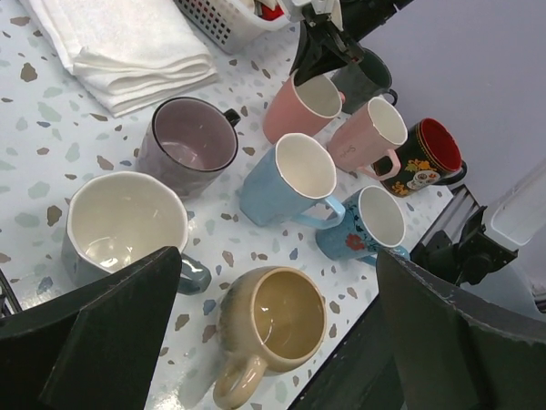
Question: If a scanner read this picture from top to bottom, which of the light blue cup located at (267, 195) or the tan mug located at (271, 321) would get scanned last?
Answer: the tan mug

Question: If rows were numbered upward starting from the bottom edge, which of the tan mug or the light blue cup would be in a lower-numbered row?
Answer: the tan mug

